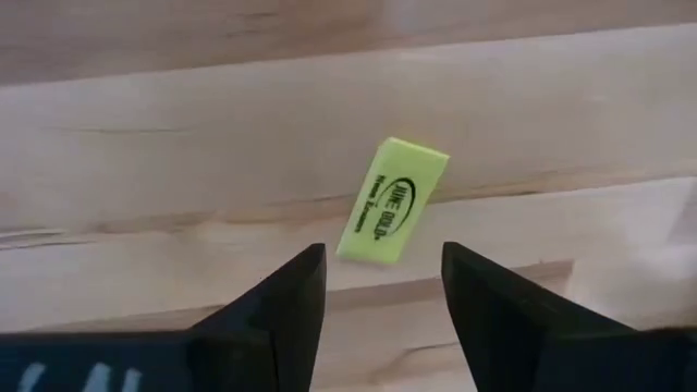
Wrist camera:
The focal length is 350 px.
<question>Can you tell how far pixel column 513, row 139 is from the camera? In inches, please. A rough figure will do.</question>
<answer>4</answer>
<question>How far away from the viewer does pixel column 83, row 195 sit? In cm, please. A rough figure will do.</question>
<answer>11</answer>
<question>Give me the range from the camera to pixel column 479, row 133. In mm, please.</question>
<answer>109</answer>
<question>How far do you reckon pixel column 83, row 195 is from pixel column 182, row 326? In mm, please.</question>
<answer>66</answer>
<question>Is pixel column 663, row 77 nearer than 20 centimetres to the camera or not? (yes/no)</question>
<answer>Yes</answer>
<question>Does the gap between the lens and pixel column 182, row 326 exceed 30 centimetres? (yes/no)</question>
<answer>No</answer>
